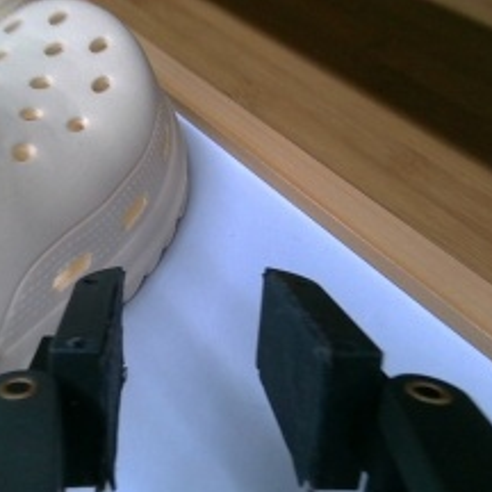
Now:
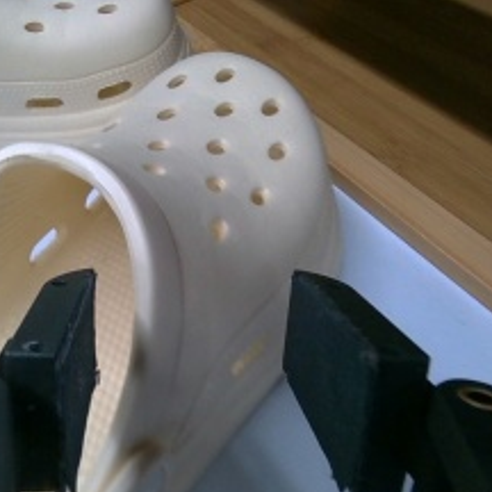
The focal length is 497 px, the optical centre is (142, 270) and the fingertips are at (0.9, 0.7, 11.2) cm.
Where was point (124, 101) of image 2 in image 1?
out of view
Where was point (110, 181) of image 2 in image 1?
out of view
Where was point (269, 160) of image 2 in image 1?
[92, 92]
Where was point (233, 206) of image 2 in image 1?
[45, 132]
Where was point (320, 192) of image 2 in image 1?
[144, 120]
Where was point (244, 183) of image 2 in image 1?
[63, 113]
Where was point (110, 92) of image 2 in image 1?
out of view
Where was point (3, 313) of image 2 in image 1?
out of view
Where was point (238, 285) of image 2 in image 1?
[45, 202]
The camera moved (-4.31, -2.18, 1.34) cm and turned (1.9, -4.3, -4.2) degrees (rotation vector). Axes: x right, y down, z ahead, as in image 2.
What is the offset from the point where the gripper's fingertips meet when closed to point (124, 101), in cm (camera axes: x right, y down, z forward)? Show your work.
In image 1: out of view, so can't triangulate
Depth ~ 24.9 cm
Right of the camera = (x - centre x) * depth / focal length = (124 - 142) * 24.9 / 497 = -0.9 cm
Down from the camera = (y - centre y) * depth / focal length = (101 - 270) * 24.9 / 497 = -8.5 cm
From the fingertips = (right, down, depth) - fingertips = (-0.9, -8.5, 24.9) - (0.9, 0.7, 11.2) = (-1.8, -9.2, 13.7) cm
Would closing now pinch that exact spot? no
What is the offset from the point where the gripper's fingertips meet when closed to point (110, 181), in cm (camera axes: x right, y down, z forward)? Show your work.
In image 1: out of view, so can't triangulate
Depth ~ 9.3 cm
Right of the camera = (x - centre x) * depth / focal length = (110 - 142) * 9.3 / 497 = -0.6 cm
Down from the camera = (y - centre y) * depth / focal length = (181 - 270) * 9.3 / 497 = -1.7 cm
From the fingertips = (right, down, depth) - fingertips = (-0.6, -1.7, 9.3) - (0.9, 0.7, 11.2) = (-1.5, -2.4, -1.9) cm
Would closing now pinch that exact spot? no
